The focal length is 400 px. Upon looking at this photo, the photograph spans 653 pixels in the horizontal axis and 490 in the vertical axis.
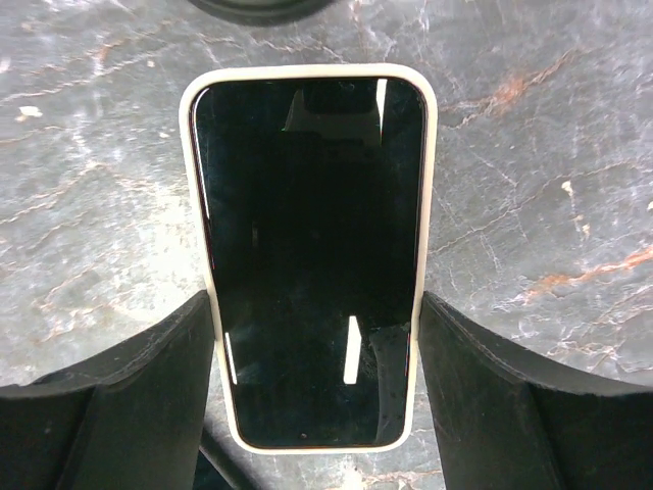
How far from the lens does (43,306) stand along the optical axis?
20.6 cm

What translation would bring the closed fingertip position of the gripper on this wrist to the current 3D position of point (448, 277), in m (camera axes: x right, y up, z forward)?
(0.066, 0.004, 0.059)

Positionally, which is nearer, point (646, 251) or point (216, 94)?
point (216, 94)

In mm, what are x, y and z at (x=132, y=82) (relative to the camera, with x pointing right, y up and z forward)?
(-92, 78, 188)

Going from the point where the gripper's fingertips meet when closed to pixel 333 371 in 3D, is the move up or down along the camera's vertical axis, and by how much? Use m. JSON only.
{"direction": "down", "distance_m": 0.026}

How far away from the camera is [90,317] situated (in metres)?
0.208

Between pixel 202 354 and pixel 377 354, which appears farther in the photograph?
pixel 377 354

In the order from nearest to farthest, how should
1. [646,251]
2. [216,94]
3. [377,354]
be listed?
[216,94], [377,354], [646,251]

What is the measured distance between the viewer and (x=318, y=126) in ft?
0.377

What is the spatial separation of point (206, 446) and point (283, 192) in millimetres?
162

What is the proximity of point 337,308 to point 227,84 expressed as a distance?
0.079m

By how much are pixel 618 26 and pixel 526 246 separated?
112mm

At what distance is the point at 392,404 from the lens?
15.6cm

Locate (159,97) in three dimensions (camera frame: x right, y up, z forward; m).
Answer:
(-0.079, 0.071, 0.190)

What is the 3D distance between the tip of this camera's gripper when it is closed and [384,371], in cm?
3.6

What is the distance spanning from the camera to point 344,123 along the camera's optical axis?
0.376ft

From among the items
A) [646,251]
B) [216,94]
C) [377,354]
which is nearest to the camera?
[216,94]

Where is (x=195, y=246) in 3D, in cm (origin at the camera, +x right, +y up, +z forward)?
(-6.6, 0.0, 20.3)

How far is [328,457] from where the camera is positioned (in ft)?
0.737

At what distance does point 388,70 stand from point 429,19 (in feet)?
0.331

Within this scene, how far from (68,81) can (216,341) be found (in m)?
0.147

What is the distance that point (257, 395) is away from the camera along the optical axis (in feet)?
0.503

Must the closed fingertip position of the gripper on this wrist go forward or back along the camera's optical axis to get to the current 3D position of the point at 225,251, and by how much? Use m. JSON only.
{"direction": "back", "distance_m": 0.020}

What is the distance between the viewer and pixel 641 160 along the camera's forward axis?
0.654 ft

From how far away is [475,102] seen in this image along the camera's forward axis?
7.60 inches

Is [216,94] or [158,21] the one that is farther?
[158,21]

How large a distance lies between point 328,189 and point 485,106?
0.384 ft
